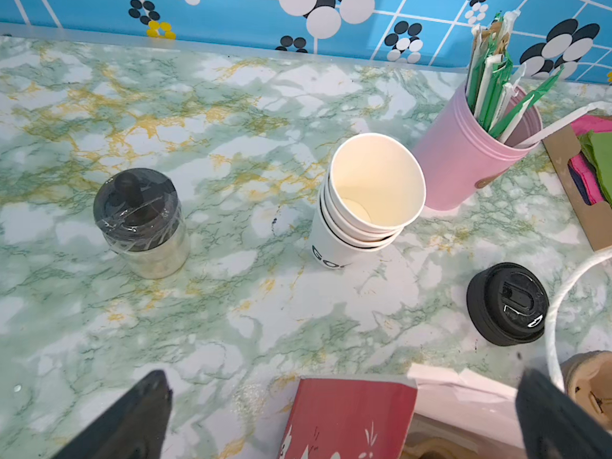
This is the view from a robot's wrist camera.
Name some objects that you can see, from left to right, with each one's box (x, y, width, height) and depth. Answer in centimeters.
1. black plastic lid: [93, 168, 88, 83]; 28.6 cm
2. white paper cup: [307, 202, 92, 67]; 36.5 cm
3. white paper cup: [319, 181, 75, 65]; 30.7 cm
4. white paper cup: [327, 133, 99, 100]; 35.9 cm
5. pink cup: [413, 86, 129, 125]; 42.4 cm
6. black plastic lid: [467, 263, 82, 83]; 41.7 cm

